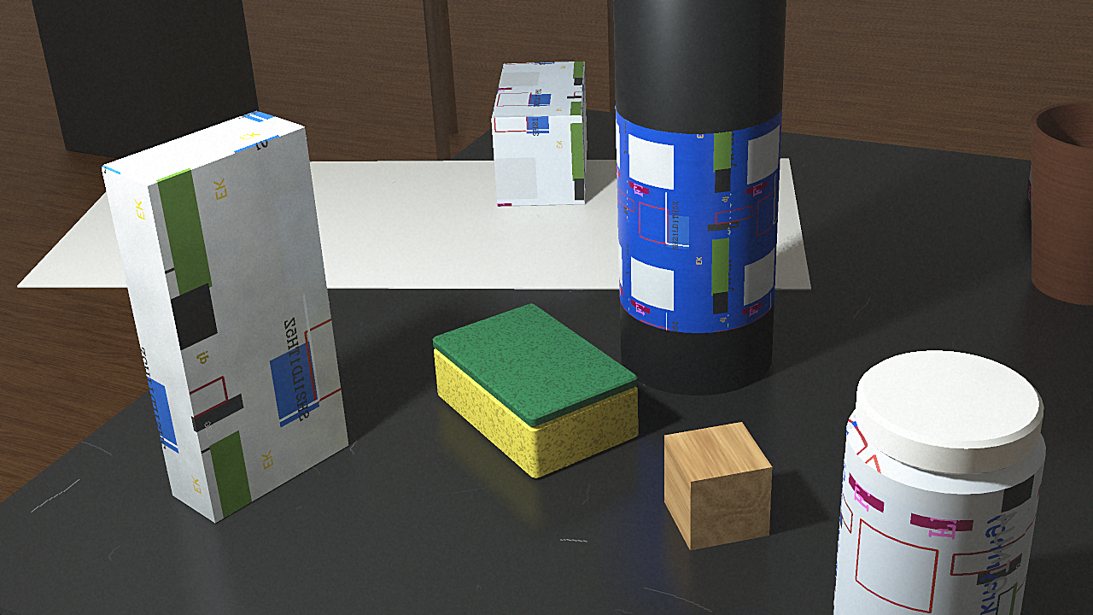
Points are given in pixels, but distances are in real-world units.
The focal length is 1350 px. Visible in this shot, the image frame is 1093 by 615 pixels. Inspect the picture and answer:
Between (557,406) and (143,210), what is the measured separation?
22.1 centimetres

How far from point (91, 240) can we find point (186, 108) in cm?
215.5

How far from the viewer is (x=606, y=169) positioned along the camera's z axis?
104.0 centimetres

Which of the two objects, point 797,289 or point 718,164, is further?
point 797,289

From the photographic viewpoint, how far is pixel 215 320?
2.062 feet

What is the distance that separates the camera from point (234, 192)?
61.5 cm

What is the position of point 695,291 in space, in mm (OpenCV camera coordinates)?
(80, -8, 719)

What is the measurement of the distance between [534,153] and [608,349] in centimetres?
21.9

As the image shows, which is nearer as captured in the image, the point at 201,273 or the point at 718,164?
the point at 201,273

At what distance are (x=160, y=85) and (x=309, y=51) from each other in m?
0.821

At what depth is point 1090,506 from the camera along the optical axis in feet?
2.122

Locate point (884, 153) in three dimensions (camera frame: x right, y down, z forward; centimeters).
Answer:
(26.3, -12.0, 104.6)

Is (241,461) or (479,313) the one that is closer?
(241,461)

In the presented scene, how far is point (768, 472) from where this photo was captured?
621 millimetres

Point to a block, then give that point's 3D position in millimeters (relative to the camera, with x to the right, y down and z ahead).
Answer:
(717, 485), at (79, 82, 617)

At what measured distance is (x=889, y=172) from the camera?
101.2 centimetres

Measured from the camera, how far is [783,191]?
38.88 inches

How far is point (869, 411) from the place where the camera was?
509 mm
